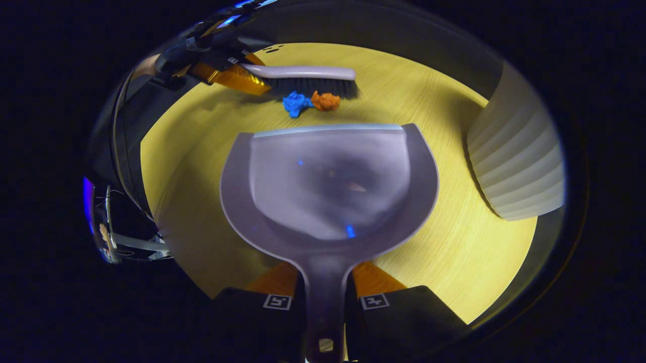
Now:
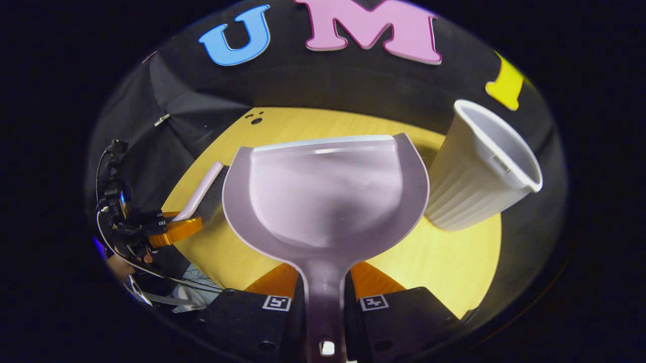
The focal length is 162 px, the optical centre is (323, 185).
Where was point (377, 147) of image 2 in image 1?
moved
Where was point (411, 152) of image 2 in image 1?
moved
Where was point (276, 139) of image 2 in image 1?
hidden
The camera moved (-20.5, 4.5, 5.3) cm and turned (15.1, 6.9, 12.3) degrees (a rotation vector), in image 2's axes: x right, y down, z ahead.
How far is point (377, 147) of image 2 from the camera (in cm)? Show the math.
Match in image 1: it moved, so can't triangulate
Estimated depth ≈ 17.3 cm
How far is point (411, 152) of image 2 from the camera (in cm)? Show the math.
Match in image 1: it moved, so can't triangulate
Estimated depth ≈ 15.0 cm
